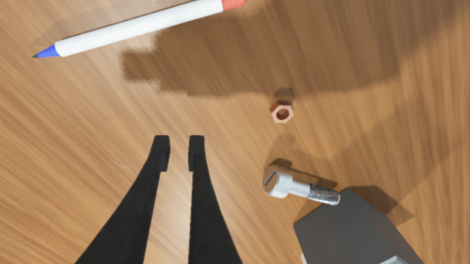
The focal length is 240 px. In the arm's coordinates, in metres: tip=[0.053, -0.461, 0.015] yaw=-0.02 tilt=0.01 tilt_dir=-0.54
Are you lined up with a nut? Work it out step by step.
Nut: pixel (284, 116)
Where the gripper would land: (185, 97)
Error right in the picture ≈ 0.066 m
Error up in the picture ≈ -0.012 m
Picture right, in the arm's axes = (cos(yaw), sin(yaw)) = (cos(-0.02), sin(-0.02)) = (1.000, -0.020)
Picture up, in the arm's axes = (-sin(yaw), cos(yaw)) = (0.020, 1.000)
Move = error right × picture right + error up × picture up = 0.066 × (1.000, -0.020) + (-0.012) × (0.020, 1.000) = (0.066, -0.013) m
Goal = tip + move = (0.053, -0.461) + (0.066, -0.013) = (0.119, -0.474) m
Distance to move = √(0.066² + (-0.013)²) = 0.067 m
Lined up (within 0.02 m)? 0.067 ≥ 0.02, so no
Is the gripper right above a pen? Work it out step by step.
Pen: pixel (147, 24)
Where the gripper would land: (185, 97)
Error right in the picture ≈ -0.018 m
Error up in the picture ≈ 0.047 m
Picture right, in the arm's axes = (cos(yaw), sin(yaw)) = (cos(-0.02), sin(-0.02)) = (1.000, -0.020)
Picture up, in the arm's axes = (-sin(yaw), cos(yaw)) = (0.020, 1.000)
Move = error right × picture right + error up × picture up = -0.018 × (1.000, -0.020) + 0.047 × (0.020, 1.000) = (-0.017, 0.047) m
Goal = tip + move = (0.053, -0.461) + (-0.017, 0.047) = (0.036, -0.414) m
Distance to move = √((-0.017)² + 0.047²) = 0.050 m
Lined up (within 0.02 m)? 0.050 ≥ 0.02, so no
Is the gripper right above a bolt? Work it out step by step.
Bolt: pixel (284, 183)
Where the gripper would land: (185, 97)
Error right in the picture ≈ 0.069 m
Error up in the picture ≈ -0.057 m
Picture right, in the arm's axes = (cos(yaw), sin(yaw)) = (cos(-0.02), sin(-0.02)) = (1.000, -0.020)
Picture up, in the arm's axes = (-sin(yaw), cos(yaw)) = (0.020, 1.000)
Move = error right × picture right + error up × picture up = 0.069 × (1.000, -0.020) + (-0.057) × (0.020, 1.000) = (0.068, -0.058) m
Goal = tip + move = (0.053, -0.461) + (0.068, -0.058) = (0.121, -0.519) m
Distance to move = √(0.068² + (-0.058)²) = 0.089 m
Lined up (within 0.02 m)? 0.089 ≥ 0.02, so no
